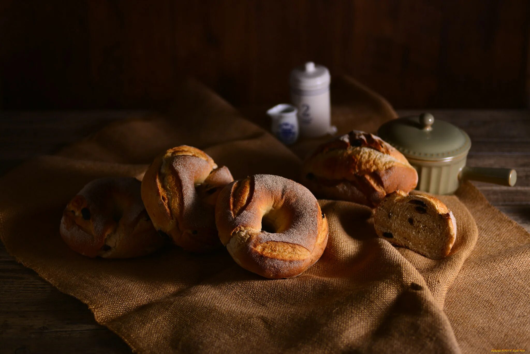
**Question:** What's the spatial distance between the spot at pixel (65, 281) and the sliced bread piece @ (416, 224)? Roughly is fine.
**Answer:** 0.40m

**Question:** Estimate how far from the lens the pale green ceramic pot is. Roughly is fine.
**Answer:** 0.99m

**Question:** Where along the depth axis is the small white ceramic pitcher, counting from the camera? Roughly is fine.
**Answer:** 1.17m

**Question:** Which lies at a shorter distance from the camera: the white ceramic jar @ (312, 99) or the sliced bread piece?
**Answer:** the sliced bread piece

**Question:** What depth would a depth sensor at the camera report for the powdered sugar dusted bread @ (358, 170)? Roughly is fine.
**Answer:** 0.95m

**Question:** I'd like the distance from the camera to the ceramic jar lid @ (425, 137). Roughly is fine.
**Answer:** 1.00m

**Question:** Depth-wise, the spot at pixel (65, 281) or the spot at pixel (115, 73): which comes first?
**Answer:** the spot at pixel (65, 281)

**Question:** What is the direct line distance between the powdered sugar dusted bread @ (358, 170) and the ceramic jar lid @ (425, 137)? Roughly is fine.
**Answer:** 0.11m

